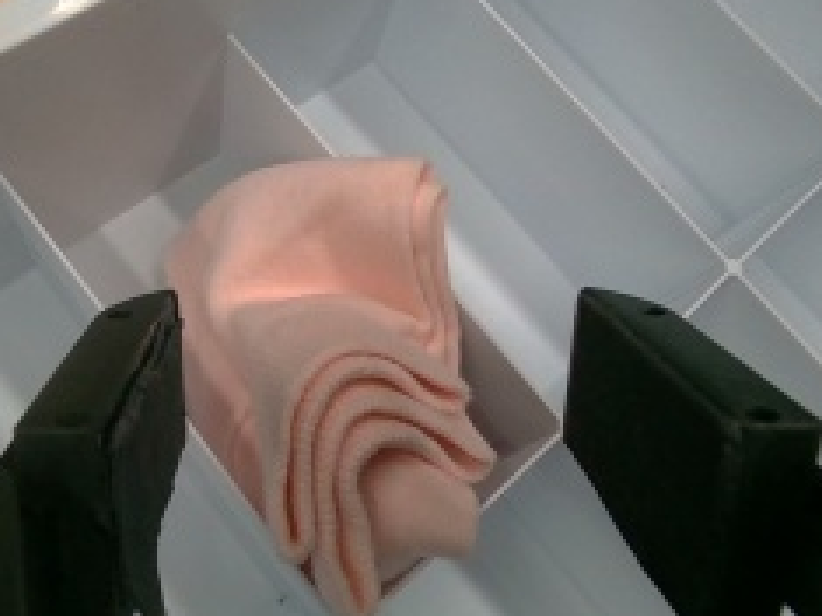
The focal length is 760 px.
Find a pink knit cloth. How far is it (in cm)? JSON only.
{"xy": [306, 264], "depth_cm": 15.4}
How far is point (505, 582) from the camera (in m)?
0.188
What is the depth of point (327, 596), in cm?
12.9
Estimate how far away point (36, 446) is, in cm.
6.8
